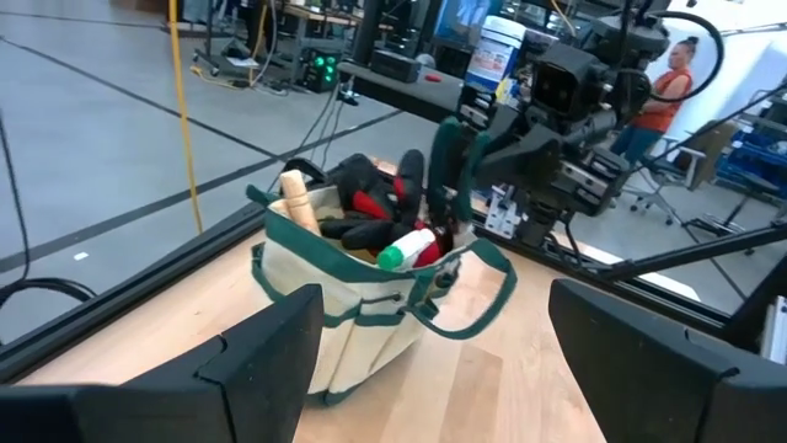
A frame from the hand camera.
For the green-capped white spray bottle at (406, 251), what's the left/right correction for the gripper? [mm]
left by 4 millimeters

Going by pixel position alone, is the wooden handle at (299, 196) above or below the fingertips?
above

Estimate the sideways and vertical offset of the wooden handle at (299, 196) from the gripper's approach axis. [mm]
left by 84 millimeters, down by 26 millimeters

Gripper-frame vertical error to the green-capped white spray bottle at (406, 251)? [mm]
down by 59 millimeters

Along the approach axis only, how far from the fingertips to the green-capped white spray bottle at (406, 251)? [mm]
164 millimeters

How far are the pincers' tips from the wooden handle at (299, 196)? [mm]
210 millimeters

